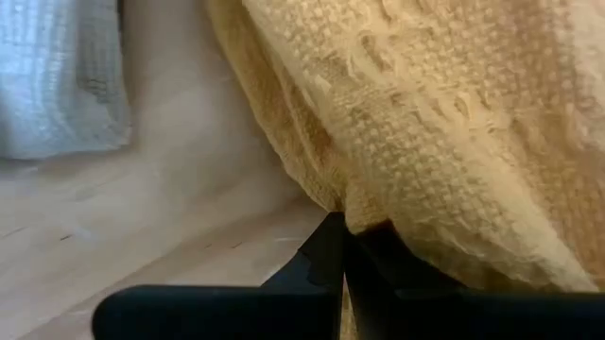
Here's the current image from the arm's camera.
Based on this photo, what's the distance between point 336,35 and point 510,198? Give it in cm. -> 5.7
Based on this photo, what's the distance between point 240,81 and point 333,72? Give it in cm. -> 3.9
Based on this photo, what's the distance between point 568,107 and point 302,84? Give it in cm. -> 6.8
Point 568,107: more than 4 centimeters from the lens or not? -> yes
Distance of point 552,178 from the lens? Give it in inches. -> 3.1
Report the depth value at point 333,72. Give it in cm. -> 7.6
